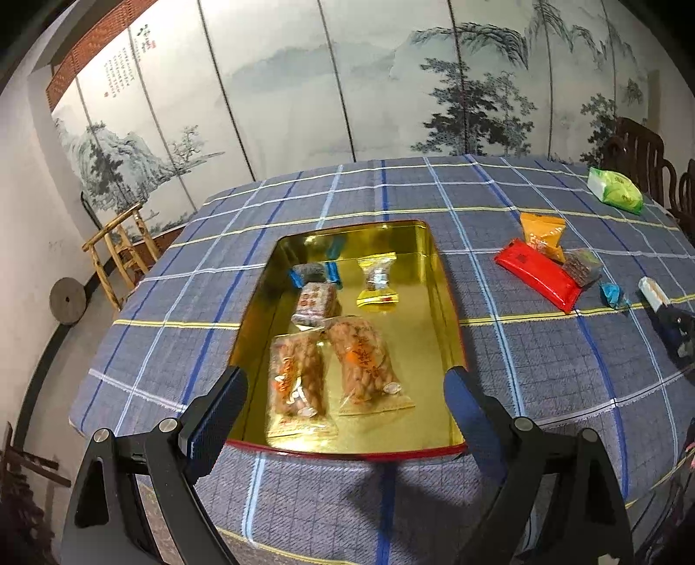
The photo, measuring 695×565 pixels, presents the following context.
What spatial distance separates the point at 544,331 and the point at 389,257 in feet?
0.60

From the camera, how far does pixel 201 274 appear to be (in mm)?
389

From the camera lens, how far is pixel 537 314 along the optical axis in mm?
223

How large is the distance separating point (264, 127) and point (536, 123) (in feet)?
4.09

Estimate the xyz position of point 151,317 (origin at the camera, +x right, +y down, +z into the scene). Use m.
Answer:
(-0.304, 0.034, 0.339)

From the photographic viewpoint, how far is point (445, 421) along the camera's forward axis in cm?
17.8

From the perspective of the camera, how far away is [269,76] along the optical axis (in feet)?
2.63

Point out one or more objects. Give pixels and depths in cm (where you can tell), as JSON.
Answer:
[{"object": "red pack", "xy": [538, 273], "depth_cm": 24.3}, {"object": "gold tin tray", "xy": [439, 278]}, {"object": "blue candy", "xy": [611, 295]}, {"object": "orange pack", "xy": [542, 234], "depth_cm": 25.9}, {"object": "dark square snack", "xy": [582, 264]}, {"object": "yellow-wrapped candy", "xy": [378, 278], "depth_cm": 26.6}]

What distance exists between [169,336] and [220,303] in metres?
0.09

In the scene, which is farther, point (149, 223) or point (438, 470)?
point (149, 223)

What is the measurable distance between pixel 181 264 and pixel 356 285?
34.7 centimetres

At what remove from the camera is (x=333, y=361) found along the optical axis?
0.780 ft

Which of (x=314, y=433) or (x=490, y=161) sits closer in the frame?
(x=314, y=433)

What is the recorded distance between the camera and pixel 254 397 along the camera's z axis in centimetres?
22.1

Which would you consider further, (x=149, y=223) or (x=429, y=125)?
(x=149, y=223)

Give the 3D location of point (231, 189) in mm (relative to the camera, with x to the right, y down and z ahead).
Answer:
(-331, -309, 685)

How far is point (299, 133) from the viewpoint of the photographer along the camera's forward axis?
998 mm

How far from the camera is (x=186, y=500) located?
0.04 m
